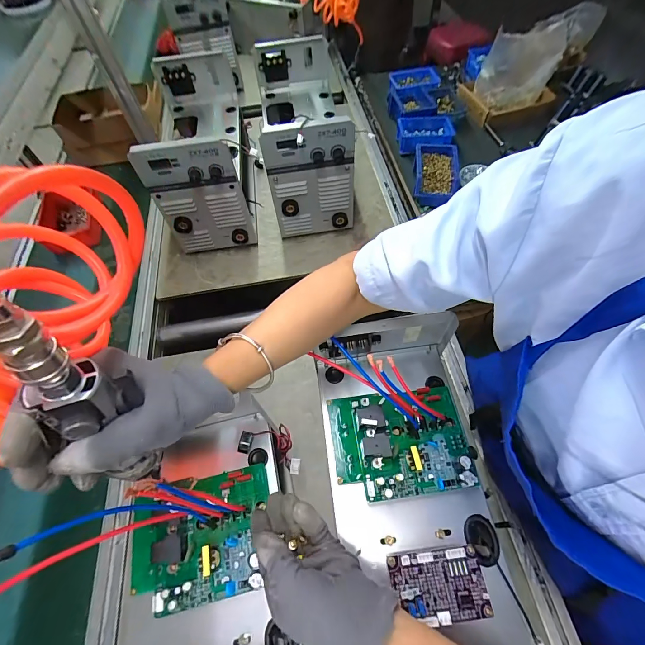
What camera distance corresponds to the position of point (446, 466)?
0.394 meters

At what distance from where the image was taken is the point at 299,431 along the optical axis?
0.624 m

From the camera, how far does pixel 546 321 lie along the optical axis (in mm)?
248

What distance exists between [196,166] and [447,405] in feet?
1.986

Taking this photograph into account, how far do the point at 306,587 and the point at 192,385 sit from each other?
0.605 ft

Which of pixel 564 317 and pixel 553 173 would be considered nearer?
pixel 553 173

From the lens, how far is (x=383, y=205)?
0.889m

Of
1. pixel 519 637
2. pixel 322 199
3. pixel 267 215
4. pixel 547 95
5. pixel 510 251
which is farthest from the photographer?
pixel 547 95

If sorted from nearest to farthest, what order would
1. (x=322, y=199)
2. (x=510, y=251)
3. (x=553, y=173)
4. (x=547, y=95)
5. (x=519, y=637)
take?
(x=553, y=173), (x=510, y=251), (x=519, y=637), (x=322, y=199), (x=547, y=95)

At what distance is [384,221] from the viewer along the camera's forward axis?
86.1cm

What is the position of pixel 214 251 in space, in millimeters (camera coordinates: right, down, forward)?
(-269, -176, 832)

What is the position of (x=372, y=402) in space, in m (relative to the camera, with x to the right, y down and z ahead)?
(0.064, 0.103, 0.434)

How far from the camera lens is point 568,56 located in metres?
1.048

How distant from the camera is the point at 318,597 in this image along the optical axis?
0.260 m

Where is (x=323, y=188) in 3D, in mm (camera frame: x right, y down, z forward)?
(1, -290, 726)

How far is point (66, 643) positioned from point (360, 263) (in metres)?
0.678

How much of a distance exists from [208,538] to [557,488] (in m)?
0.351

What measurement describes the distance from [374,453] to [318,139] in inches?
21.90

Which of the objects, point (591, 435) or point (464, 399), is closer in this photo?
point (591, 435)

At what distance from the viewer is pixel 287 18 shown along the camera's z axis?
1348mm

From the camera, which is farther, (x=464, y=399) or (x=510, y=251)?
(x=464, y=399)

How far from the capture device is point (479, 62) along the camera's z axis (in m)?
1.117

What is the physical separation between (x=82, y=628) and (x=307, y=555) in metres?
0.460
